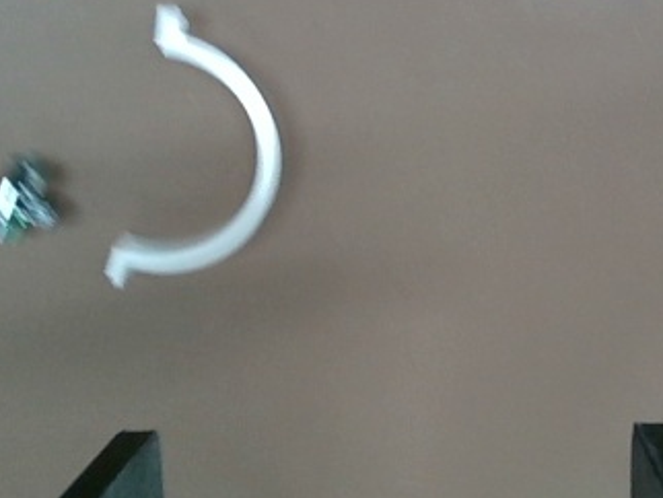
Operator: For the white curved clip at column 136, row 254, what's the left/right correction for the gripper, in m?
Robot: 0.212 metres to the left.
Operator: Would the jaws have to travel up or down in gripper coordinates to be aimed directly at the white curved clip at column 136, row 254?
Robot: Down.
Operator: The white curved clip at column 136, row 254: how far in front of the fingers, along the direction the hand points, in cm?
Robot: 39.4 centimetres.
